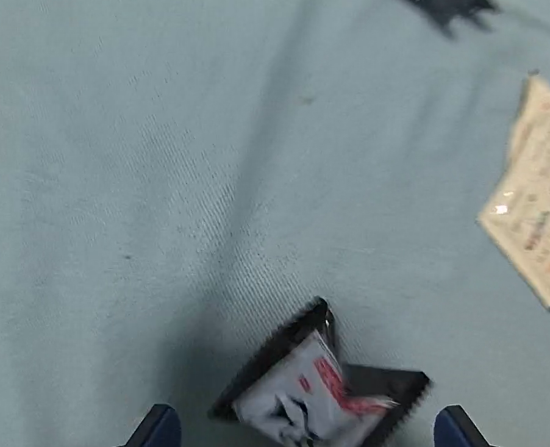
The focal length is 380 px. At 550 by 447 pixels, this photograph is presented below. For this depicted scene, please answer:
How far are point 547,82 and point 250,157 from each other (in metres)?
0.225

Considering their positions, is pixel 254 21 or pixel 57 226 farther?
pixel 254 21

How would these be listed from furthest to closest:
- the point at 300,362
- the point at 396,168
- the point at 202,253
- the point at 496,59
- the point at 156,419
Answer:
the point at 496,59 > the point at 396,168 > the point at 202,253 > the point at 300,362 > the point at 156,419

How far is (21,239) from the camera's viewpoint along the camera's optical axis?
4.84 inches

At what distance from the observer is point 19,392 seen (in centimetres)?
10.9

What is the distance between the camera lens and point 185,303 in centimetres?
13.0

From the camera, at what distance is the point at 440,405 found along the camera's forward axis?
0.462 feet

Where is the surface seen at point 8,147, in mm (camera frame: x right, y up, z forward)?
(-112, 39, 130)

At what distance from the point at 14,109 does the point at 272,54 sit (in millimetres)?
117

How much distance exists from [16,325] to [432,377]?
173 mm

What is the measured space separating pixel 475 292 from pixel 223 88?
14.5 centimetres

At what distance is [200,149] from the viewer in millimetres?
144

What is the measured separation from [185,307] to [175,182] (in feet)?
0.154

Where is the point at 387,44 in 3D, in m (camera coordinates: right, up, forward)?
(0.055, 0.097, 0.177)

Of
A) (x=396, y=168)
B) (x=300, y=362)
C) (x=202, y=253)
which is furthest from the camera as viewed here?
(x=396, y=168)

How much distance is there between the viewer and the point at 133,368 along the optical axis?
12.1 centimetres

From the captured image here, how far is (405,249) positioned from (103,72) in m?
0.152

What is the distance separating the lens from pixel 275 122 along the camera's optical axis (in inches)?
6.02

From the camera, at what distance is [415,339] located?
0.476 feet

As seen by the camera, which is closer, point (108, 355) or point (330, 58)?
point (108, 355)

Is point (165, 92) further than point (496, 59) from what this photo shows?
No

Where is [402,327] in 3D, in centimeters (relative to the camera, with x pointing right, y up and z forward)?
(5.3, -4.2, 14.5)

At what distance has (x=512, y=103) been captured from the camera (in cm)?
19.0
